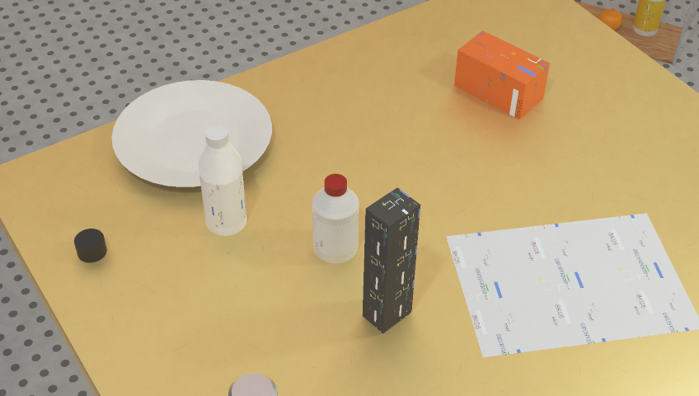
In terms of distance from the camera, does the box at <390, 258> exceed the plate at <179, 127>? no
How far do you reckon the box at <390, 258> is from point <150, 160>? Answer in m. 0.49 m
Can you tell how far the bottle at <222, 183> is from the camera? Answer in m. 1.39 m
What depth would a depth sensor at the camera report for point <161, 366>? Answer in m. 1.31 m
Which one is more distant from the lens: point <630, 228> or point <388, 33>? point <388, 33>
